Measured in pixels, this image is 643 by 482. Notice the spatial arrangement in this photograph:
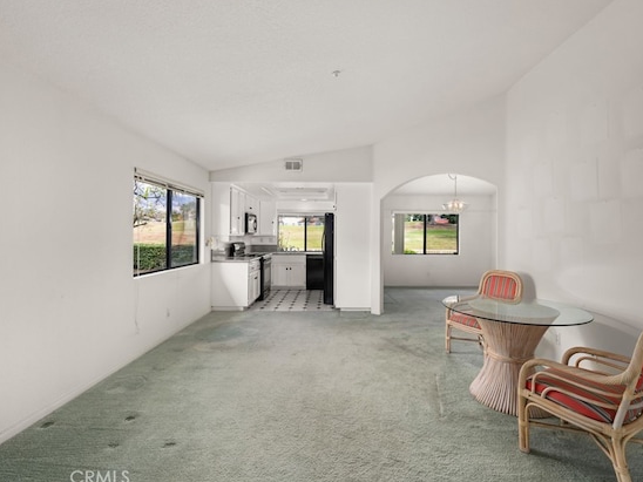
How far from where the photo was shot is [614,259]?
7.85 feet

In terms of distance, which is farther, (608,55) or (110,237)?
(110,237)

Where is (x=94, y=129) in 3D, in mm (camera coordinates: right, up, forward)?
(-1919, 947, 2822)

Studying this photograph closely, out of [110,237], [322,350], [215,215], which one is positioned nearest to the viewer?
[110,237]

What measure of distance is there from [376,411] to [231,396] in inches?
45.0

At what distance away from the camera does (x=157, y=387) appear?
2.80 m

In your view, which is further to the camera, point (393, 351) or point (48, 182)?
point (393, 351)

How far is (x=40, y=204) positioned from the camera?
232 centimetres

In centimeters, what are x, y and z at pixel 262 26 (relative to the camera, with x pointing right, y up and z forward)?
(-35, 127, 192)

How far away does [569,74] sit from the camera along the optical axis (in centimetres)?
285

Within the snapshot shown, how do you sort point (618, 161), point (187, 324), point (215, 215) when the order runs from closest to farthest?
point (618, 161) → point (187, 324) → point (215, 215)

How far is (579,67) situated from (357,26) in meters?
2.14

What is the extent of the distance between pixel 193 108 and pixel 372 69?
63.2 inches

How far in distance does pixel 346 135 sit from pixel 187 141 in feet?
6.68

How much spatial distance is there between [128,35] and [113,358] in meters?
2.72

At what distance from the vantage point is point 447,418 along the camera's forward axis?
2294 millimetres

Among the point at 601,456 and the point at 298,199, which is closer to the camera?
the point at 601,456

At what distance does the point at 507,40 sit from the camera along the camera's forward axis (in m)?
2.63

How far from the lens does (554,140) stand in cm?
305

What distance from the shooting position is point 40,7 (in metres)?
1.58

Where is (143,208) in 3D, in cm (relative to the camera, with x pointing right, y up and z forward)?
(-200, 37, 375)

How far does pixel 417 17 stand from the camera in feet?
6.83

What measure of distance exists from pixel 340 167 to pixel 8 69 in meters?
3.90
